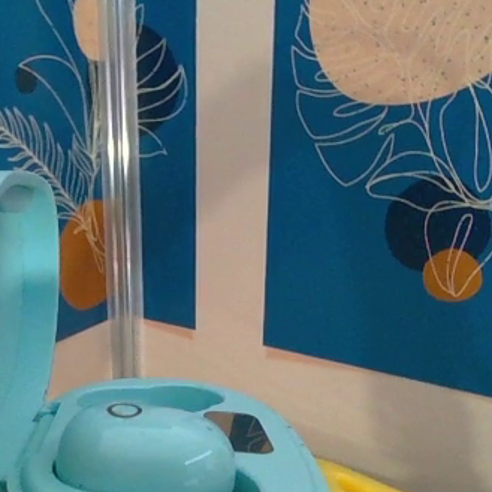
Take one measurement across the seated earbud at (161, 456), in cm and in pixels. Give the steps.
Physical span ≈ 2.1 cm
Edges: (63, 433), (235, 474)
Apparent span = √((235 − 63)² + (474 − 433)²) = 177 px
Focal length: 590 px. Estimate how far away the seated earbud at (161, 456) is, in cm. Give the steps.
Depth = focal length × physical span ÷ apparent span = 590 × 2.1 ÷ 177 = 7.0 cm
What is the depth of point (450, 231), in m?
0.645
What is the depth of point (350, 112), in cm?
68.1
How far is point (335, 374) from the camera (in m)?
0.761
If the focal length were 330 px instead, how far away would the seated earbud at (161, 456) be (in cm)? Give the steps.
Depth = focal length × physical span ÷ apparent span = 330 × 2.1 ÷ 177 = 3.9 cm
